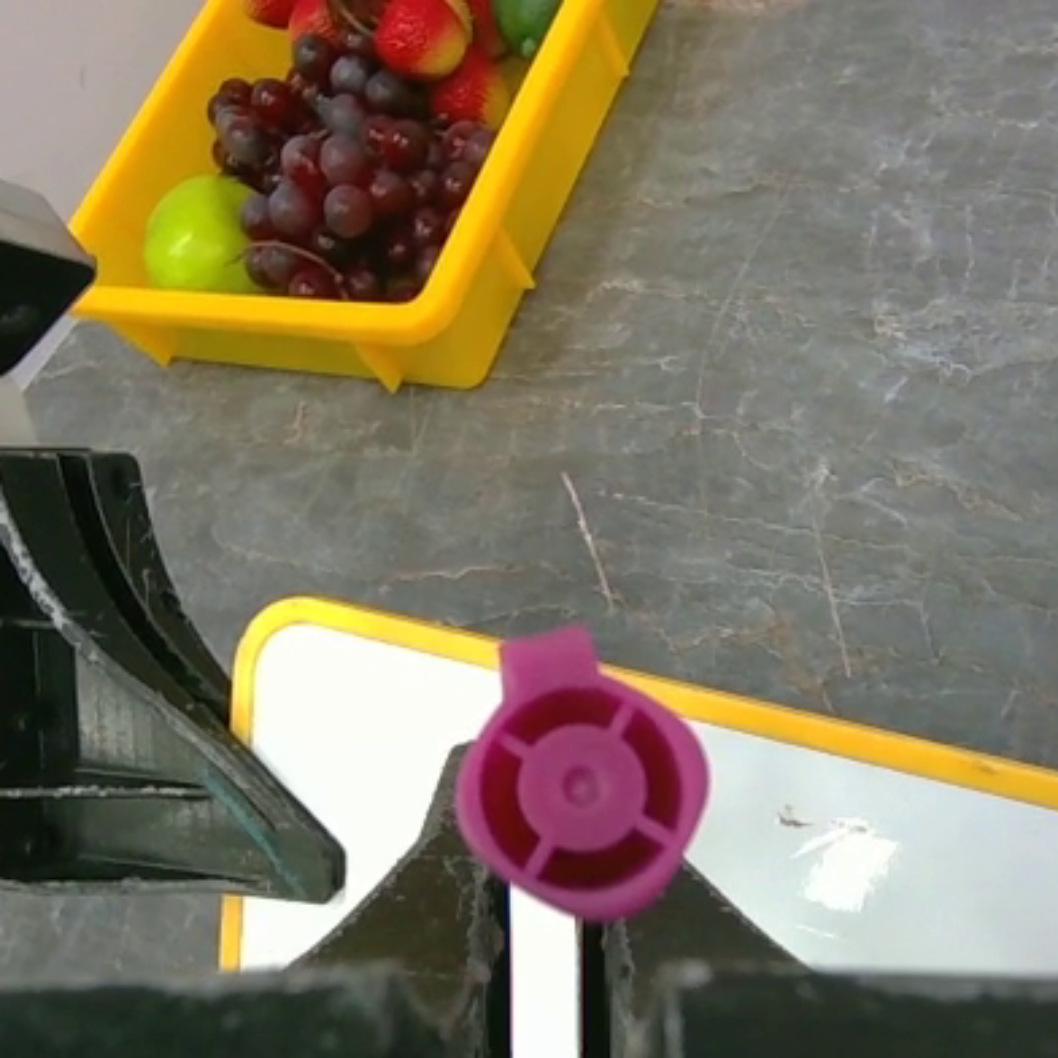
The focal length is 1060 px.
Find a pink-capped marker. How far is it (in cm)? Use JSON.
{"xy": [584, 775], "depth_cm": 7.6}
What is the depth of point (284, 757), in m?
0.24
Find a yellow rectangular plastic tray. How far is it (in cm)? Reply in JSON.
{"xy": [441, 338], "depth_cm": 42.2}
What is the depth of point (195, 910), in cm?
40.1
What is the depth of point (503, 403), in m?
0.45
